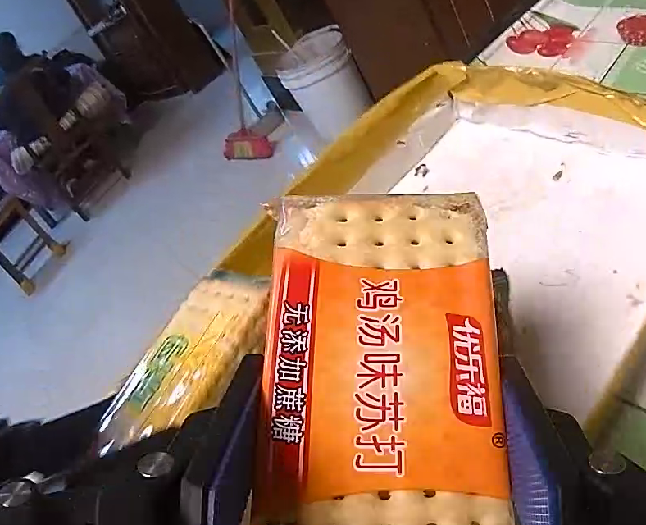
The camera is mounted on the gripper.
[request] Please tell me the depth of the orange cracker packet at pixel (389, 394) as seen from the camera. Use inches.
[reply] 4.2 in
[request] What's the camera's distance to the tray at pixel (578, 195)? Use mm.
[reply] 229 mm
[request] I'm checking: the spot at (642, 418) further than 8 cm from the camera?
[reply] yep
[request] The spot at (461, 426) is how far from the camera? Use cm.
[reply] 10.2 cm
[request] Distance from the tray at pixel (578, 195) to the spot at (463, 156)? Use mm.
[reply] 80 mm
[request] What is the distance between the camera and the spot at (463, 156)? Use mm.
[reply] 289 mm
